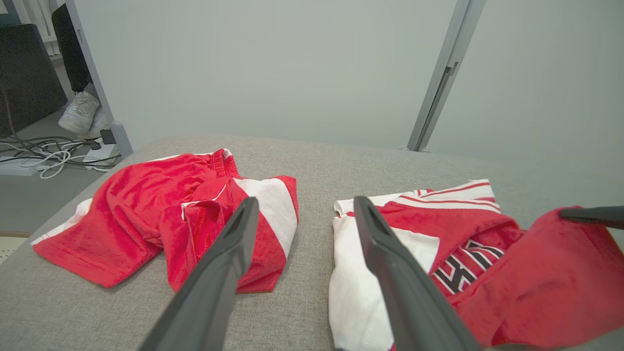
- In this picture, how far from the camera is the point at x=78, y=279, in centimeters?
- I'd say 20.2 centimeters.
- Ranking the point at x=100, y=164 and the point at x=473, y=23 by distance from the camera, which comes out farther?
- My answer is the point at x=100, y=164.
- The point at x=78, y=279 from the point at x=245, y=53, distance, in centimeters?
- About 59.7 centimeters, straight-line.
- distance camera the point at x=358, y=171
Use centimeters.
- 36.7 centimeters or so.
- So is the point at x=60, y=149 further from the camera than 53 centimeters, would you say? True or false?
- True
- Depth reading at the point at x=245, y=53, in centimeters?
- 61.3 centimeters, roughly.
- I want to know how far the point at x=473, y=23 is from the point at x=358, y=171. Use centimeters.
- Around 53.5 centimeters, point to point.
